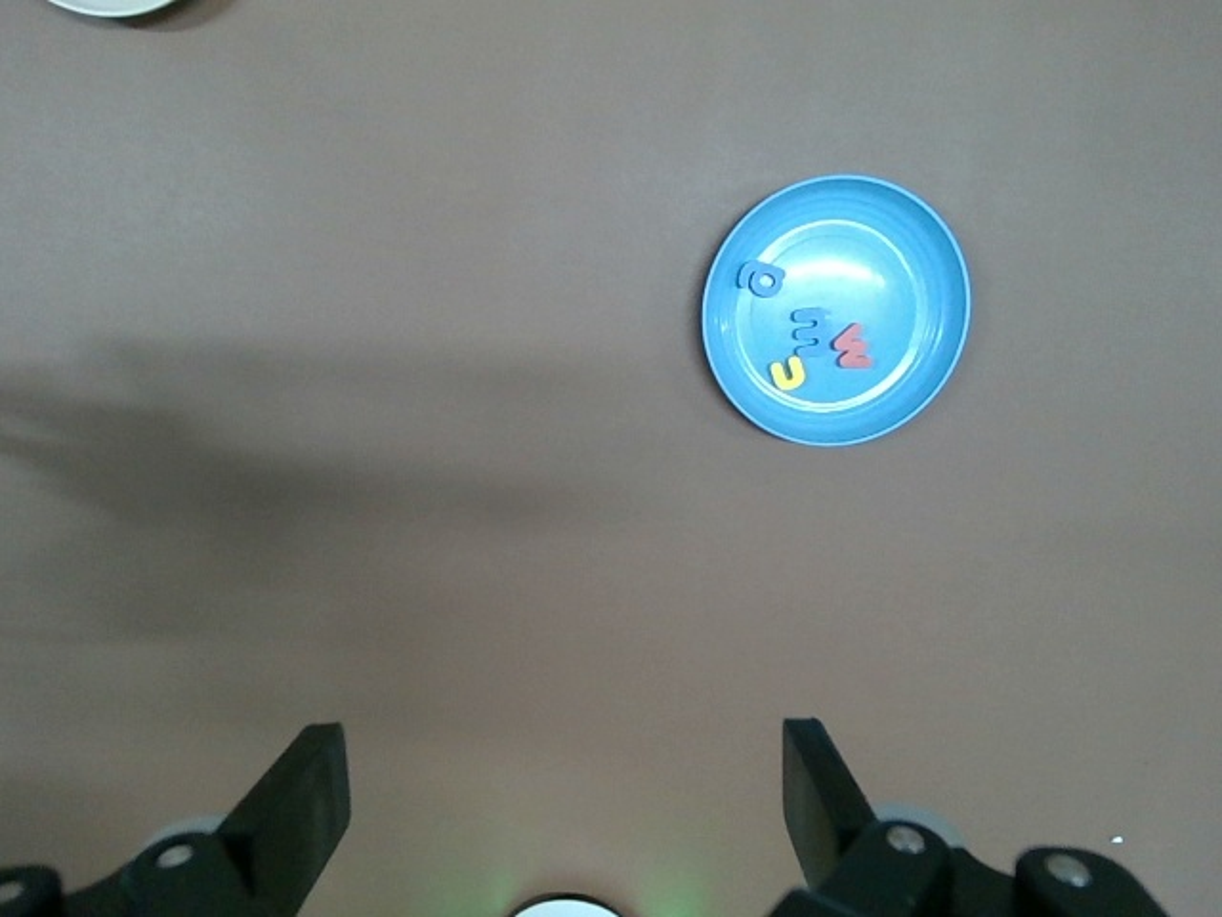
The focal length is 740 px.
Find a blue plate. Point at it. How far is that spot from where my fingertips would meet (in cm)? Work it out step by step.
Where the fingertips would meet: at (566, 730), depth: about 16.4 cm
Blue plate: at (837, 295), depth: about 55.5 cm
Ahead = object depth - fingertip depth = 55.5 - 16.4 = 39.1 cm
Right of the fingertips: about 17.8 cm
Down from the fingertips: about -18.5 cm
Distance = sqrt(ahead^2 + right^2 + down^2) = sqrt(39.1^2 + 17.8^2 + (-18.5)^2) = 46.8 cm
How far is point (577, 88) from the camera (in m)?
0.535
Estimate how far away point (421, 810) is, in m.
0.673
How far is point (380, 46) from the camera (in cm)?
53.2
